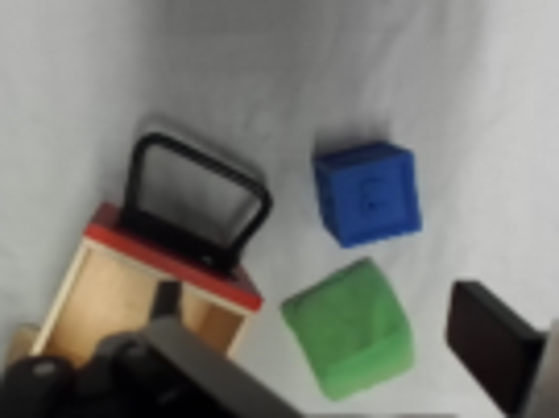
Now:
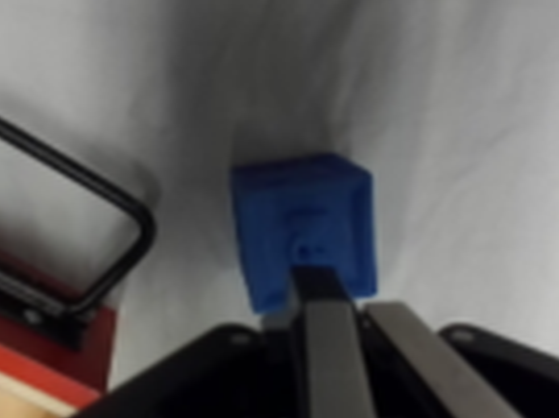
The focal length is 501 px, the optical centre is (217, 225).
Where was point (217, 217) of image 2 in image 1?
[305, 191]
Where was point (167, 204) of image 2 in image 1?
[271, 185]
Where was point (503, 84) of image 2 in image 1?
[496, 83]
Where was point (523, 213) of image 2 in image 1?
[519, 171]
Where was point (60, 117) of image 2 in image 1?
[199, 133]
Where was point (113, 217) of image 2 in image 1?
[236, 197]
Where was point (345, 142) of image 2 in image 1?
[389, 133]
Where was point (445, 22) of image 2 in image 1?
[452, 46]
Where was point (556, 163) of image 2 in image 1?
[539, 134]
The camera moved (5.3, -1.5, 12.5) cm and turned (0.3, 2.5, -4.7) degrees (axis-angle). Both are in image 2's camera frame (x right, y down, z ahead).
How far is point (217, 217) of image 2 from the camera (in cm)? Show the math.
Match in image 1: (305, 191)
Lens distortion: small
Without the rotation = (305, 191) rotated by (-0.3, -2.5, 4.7) degrees = (285, 200)
Parallax in x = 285 − 217 = 68 px
Pixels from centre = 285 − 217 = 68 px
Depth = (focal length × move right − pixels from centre × move ahead) ÷ parallax = (501 × 5.3 − 68 × 12.5) ÷ 68 = (2655.3 − 850) ÷ 68 = 1805.3 ÷ 68 = 26.5 cm
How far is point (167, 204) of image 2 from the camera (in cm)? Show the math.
Match in image 1: (271, 185)
Lens distortion: small
Without the rotation = (271, 185) rotated by (-0.3, -2.5, 4.7) degrees = (252, 191)
Parallax in x = 252 − 167 = 85 px
Pixels from centre = 252 − 217 = 35 px
Depth = (focal length × move right − pixels from centre × move ahead) ÷ parallax = (501 × 5.3 − 35 × 12.5) ÷ 85 = (2655.3 − 437.5) ÷ 85 = 2217.8 ÷ 85 = 26.1 cm
